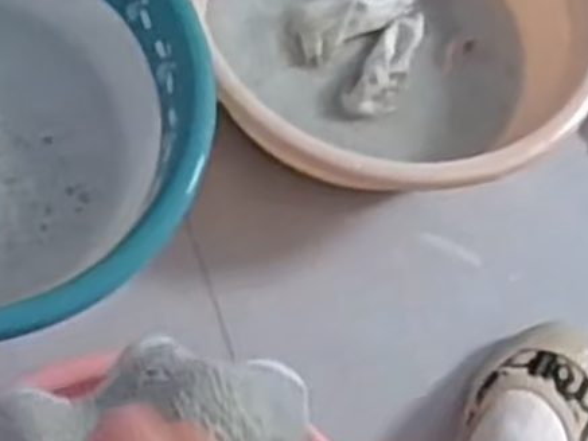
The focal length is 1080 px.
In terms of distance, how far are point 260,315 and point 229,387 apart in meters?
0.43

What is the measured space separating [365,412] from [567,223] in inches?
9.08

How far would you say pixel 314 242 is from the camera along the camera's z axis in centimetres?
87.7

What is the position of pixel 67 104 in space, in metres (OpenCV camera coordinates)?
(-0.174, -0.092, 0.831)

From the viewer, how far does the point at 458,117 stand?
2.938 ft

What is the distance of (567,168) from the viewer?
37.53 inches

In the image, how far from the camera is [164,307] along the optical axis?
81.6 cm

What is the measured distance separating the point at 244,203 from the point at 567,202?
262mm

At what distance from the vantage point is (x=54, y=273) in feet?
2.55

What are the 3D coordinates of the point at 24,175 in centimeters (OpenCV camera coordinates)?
(-20.2, -3.5, 79.9)

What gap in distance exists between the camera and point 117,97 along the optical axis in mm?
844

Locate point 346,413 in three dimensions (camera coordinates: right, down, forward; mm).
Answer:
(37, 146, 841)

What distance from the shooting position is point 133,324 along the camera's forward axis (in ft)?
2.63

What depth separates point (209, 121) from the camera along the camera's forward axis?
0.76m

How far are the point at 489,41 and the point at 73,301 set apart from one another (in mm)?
426

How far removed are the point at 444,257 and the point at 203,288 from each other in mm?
188

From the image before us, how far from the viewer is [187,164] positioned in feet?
2.45
